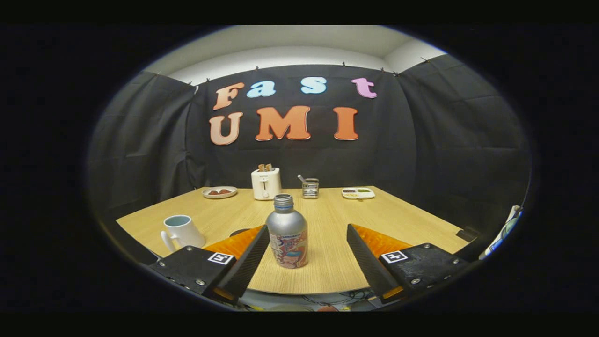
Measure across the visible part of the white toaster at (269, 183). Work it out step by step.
Physical size: about 11.9 cm
Endpoints: (251, 185), (280, 182)
Apparent size = sqrt((280 - 251)^2 + (185 - 182)^2) = 29 px
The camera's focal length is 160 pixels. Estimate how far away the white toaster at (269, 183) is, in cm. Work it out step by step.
Distance = focal length * physical size / apparent size = 160 * 11.9 / 29 = 65.7 cm
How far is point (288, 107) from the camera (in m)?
0.877
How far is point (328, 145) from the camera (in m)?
0.897
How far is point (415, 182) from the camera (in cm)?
82.9
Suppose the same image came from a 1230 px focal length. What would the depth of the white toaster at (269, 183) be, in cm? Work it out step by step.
Distance = focal length * physical size / apparent size = 1230 * 11.9 / 29 = 504.7 cm
